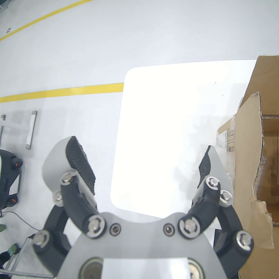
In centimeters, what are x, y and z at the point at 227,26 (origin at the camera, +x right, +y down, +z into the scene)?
(84.2, -107.7, 109.1)

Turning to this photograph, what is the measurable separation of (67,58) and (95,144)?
1234 mm

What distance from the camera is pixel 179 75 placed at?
1.624 feet

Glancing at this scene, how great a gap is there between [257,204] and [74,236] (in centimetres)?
155.0

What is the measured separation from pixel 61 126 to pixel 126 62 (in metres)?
1.010

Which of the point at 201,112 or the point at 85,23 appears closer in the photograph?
the point at 201,112

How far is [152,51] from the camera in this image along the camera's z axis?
1266 mm

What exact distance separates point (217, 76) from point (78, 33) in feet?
6.481

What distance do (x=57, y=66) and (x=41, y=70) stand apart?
303mm

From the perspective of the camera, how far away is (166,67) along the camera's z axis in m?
0.515

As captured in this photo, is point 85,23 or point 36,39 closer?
point 85,23

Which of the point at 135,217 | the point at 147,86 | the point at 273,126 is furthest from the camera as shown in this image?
the point at 135,217

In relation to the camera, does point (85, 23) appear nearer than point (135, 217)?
No

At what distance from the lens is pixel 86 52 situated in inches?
59.51

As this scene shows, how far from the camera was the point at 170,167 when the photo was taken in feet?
1.481

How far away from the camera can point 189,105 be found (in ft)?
1.534

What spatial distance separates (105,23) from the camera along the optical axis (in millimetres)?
1513

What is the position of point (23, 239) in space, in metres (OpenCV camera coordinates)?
(-1.318, 1.131, 1.308)

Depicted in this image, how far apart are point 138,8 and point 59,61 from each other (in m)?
1.175

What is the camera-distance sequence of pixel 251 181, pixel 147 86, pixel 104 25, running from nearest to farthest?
1. pixel 251 181
2. pixel 147 86
3. pixel 104 25

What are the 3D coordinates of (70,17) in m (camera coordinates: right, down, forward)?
(-1.016, -1.770, 1.736)

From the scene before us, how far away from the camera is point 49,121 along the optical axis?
4.911 feet

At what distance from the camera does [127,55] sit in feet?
4.399
